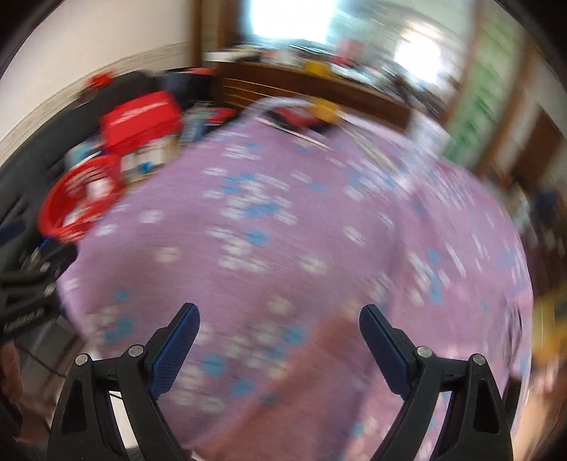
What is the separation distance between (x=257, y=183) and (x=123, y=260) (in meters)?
0.241

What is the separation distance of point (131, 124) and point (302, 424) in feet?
3.638

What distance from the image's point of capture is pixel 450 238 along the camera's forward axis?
0.331 metres

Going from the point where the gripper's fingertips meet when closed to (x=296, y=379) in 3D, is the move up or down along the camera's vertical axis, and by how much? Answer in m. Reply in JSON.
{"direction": "down", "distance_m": 0.099}

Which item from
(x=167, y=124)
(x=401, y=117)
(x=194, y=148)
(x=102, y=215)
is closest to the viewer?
(x=102, y=215)

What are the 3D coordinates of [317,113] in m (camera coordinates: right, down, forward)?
(0.091, -0.314, 0.447)

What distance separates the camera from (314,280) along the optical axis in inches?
10.17

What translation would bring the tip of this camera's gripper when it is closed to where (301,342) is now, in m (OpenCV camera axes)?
(0.021, 0.066, 0.085)

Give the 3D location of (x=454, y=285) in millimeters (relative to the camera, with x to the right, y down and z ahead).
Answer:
(286, 66, 268)

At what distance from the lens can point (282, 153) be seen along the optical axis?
41.1 centimetres

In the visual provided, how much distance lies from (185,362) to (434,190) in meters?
0.580

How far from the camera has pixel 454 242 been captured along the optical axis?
32.6cm

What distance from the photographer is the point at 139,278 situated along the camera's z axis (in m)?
0.232

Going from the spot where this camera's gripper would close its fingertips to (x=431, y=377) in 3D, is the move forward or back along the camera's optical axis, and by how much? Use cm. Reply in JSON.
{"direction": "back", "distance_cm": 7.8}

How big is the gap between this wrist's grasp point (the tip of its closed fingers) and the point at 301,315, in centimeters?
11.3

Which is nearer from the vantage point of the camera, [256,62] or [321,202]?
[321,202]

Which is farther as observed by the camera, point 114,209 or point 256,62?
point 256,62

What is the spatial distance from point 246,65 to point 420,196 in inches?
40.06

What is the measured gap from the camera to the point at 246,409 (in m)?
0.165

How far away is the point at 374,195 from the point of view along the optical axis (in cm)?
36.4

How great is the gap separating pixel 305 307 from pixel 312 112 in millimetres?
451

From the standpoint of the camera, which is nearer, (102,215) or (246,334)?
(246,334)

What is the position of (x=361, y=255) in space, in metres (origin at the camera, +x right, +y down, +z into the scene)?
(0.113, 0.015, 0.285)

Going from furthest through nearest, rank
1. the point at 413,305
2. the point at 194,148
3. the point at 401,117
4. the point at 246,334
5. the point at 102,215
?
1. the point at 401,117
2. the point at 194,148
3. the point at 102,215
4. the point at 413,305
5. the point at 246,334

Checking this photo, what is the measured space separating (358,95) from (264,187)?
0.676 metres

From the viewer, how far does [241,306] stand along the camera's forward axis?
232 mm

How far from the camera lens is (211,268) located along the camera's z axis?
25.5cm
